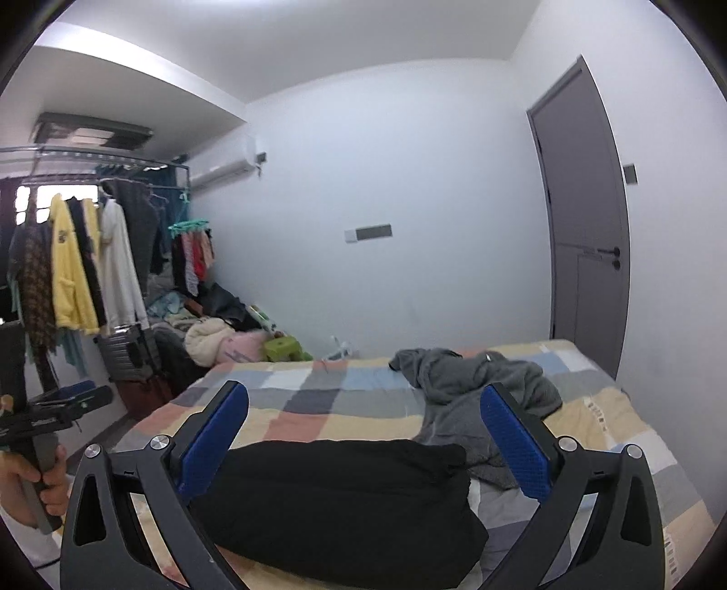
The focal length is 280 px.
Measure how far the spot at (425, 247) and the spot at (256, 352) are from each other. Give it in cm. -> 145.5 centimetres
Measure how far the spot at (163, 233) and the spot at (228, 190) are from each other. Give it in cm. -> 66.1 centimetres
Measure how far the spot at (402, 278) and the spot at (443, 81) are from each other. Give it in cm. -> 159.9 centimetres
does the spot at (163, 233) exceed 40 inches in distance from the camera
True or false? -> true
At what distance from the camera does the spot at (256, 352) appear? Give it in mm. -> 1957 millimetres
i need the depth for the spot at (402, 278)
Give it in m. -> 1.996 metres
